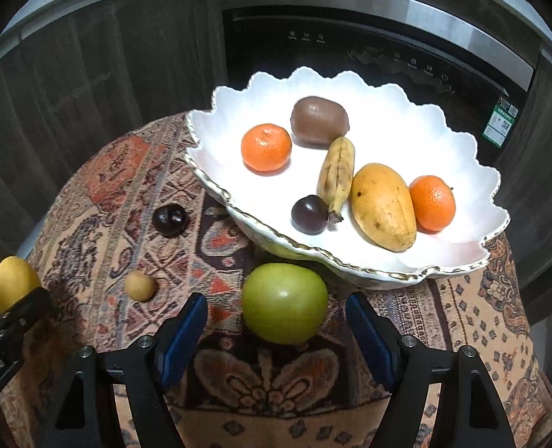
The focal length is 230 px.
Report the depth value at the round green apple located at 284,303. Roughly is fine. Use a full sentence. The camera depth at the round green apple located at 284,303 is 10 cm.
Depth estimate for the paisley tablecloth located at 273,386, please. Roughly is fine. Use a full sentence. The camera's distance to the paisley tablecloth located at 273,386 comes out to 11 cm.
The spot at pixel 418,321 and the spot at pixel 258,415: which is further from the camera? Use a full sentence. Given the spot at pixel 418,321 and the spot at pixel 258,415, the farther one from the lens is the spot at pixel 418,321.
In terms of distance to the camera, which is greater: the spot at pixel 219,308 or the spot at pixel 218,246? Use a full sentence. In this photo, of the spot at pixel 219,308 and the spot at pixel 218,246, the more distant one is the spot at pixel 218,246.
